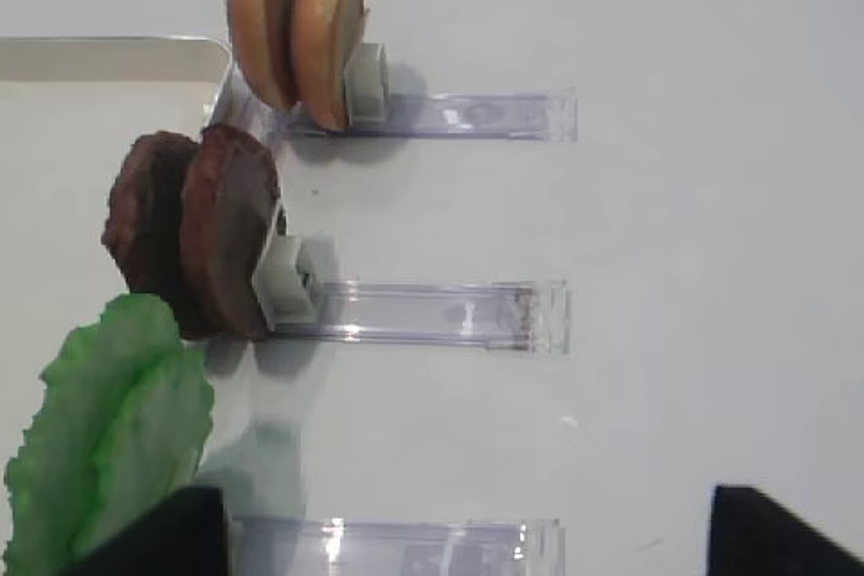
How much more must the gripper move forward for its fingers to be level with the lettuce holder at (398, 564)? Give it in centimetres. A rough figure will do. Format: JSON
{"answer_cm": 19}

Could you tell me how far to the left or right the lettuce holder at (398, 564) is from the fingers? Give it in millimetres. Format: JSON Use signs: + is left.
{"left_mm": 25}

